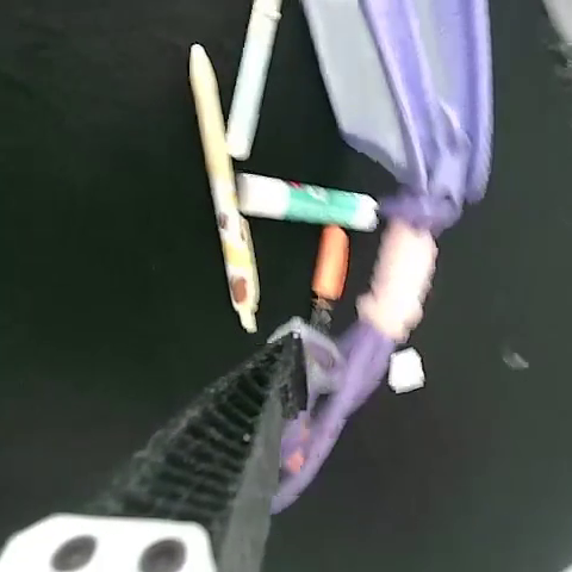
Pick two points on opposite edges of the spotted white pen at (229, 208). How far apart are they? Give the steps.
Real span: about 15.2 cm
Opposite edges: (198, 45), (253, 331)
Span in the image = sqrt((253 - 198)^2 + (331 - 45)^2) = 291 px
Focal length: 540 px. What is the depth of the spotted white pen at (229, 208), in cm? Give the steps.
Depth = focal length * real span / span in the image = 540 * 15.2 / 291 = 28.2 cm
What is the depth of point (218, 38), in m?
0.286
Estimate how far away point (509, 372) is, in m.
0.428
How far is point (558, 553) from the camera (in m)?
0.470
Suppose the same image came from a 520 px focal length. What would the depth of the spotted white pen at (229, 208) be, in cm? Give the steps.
Depth = focal length * real span / span in the image = 520 * 15.2 / 291 = 27.2 cm
